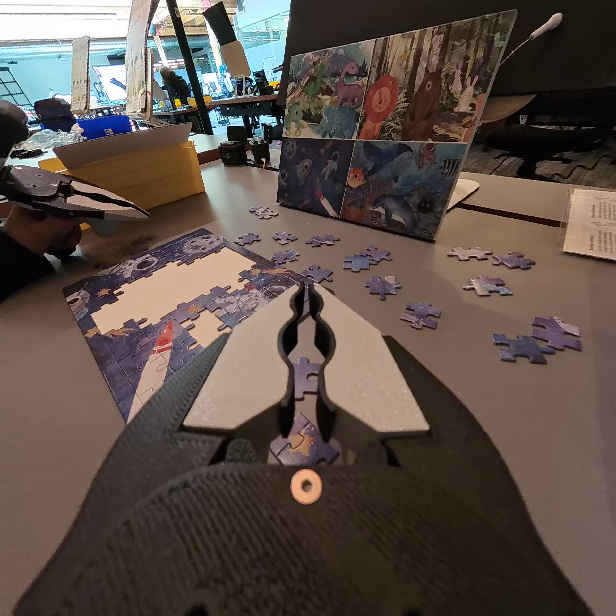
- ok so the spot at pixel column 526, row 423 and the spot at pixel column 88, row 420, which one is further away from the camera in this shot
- The spot at pixel column 88, row 420 is the more distant one.
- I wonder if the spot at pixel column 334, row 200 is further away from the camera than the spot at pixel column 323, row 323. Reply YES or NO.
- YES
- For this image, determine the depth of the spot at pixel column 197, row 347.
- 0.245 m, roughly.
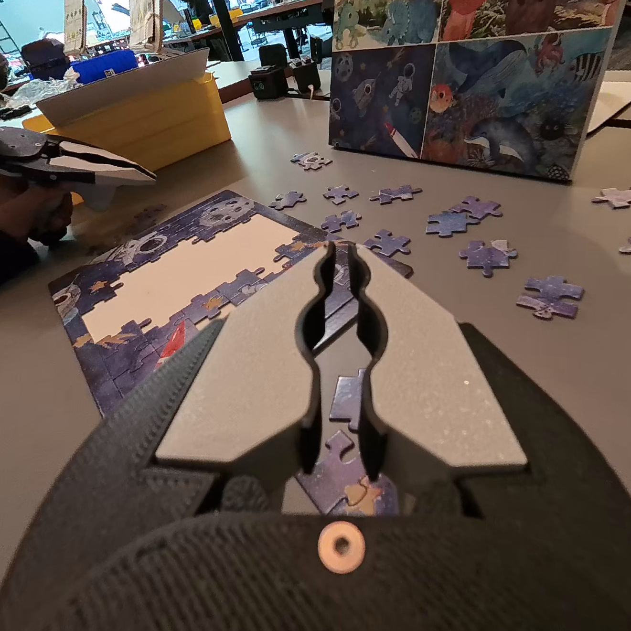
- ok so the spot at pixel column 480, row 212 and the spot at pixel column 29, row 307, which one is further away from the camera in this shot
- The spot at pixel column 29, row 307 is the more distant one.
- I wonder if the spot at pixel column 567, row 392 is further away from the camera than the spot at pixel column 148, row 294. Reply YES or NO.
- NO
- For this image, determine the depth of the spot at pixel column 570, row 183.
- 0.300 m, roughly.
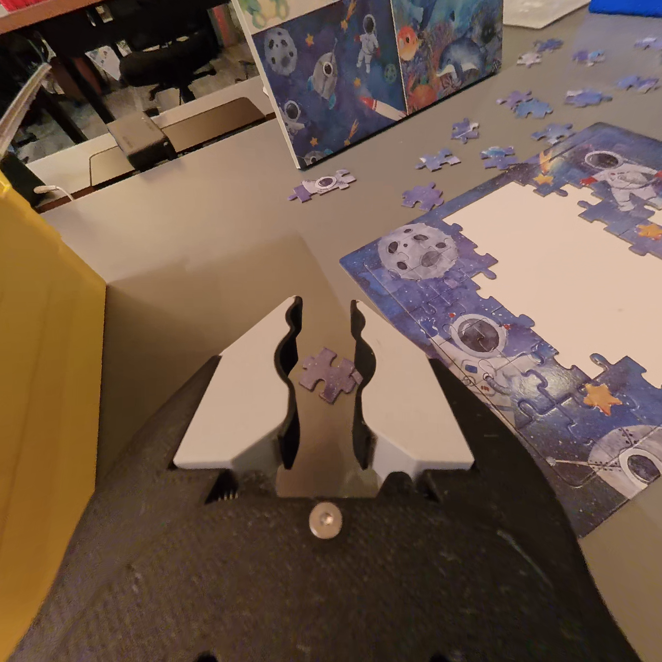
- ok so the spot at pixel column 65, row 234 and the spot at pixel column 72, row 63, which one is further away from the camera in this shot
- The spot at pixel column 72, row 63 is the more distant one.
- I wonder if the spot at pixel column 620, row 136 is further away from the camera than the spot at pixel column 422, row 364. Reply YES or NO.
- YES
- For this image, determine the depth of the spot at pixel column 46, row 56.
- 2.093 m, roughly.
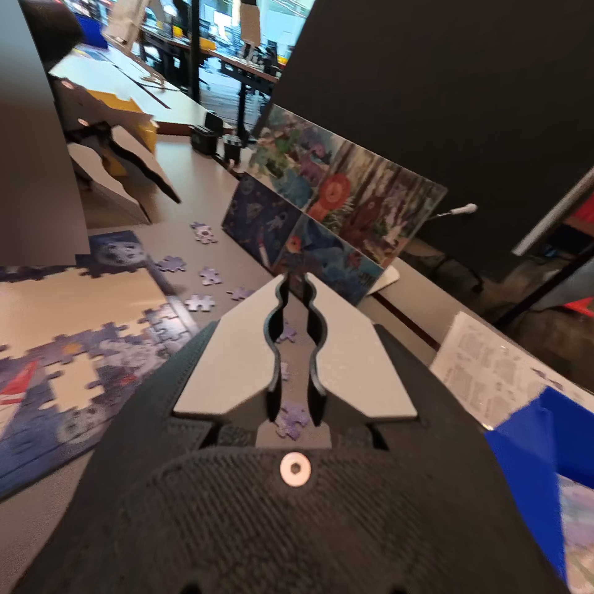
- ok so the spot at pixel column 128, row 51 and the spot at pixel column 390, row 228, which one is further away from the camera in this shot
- The spot at pixel column 128, row 51 is the more distant one.
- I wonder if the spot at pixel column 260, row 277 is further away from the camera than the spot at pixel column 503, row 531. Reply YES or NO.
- YES
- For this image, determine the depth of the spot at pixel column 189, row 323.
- 0.313 m, roughly.
